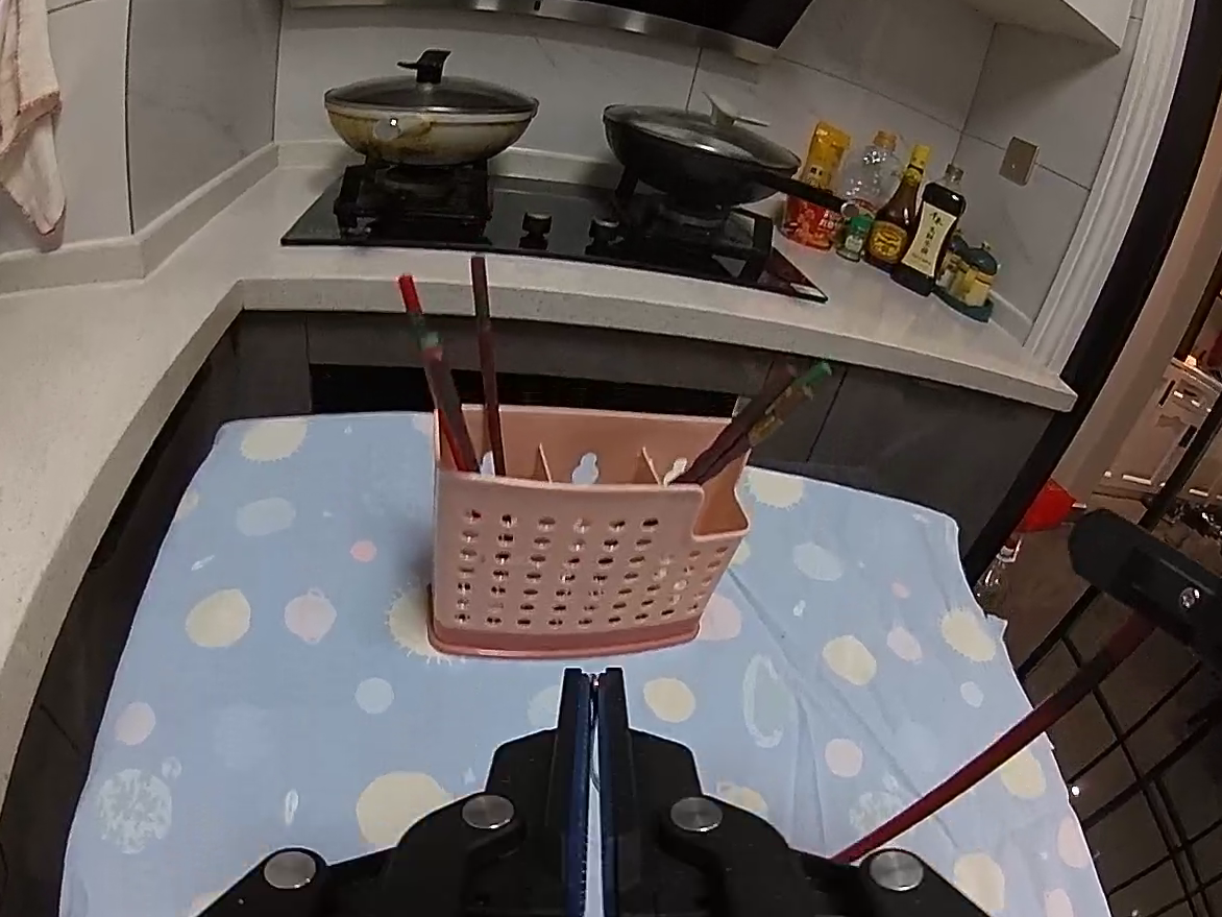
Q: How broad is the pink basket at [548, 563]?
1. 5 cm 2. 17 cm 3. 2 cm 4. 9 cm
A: 2
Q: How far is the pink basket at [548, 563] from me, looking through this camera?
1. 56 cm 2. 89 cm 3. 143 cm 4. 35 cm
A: 4
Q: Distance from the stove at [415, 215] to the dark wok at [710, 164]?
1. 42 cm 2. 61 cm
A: 1
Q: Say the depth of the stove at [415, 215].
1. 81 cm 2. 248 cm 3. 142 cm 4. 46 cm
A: 1
